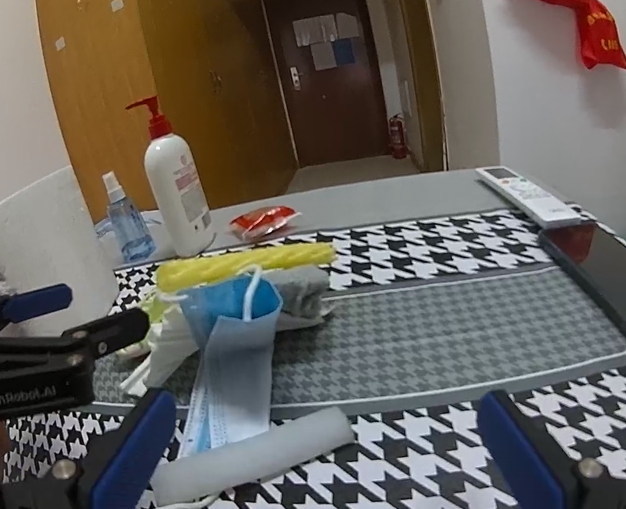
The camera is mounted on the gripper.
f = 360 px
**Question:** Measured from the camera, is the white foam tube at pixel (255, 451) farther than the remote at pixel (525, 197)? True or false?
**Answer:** false

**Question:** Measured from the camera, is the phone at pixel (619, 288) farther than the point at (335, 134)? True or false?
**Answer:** false

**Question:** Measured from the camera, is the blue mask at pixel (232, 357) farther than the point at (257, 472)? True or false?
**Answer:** true

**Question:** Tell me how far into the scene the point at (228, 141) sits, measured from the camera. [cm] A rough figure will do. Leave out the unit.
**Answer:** 204

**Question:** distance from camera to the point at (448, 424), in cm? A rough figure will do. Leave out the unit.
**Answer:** 16

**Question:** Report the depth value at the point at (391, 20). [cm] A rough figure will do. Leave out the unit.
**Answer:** 282

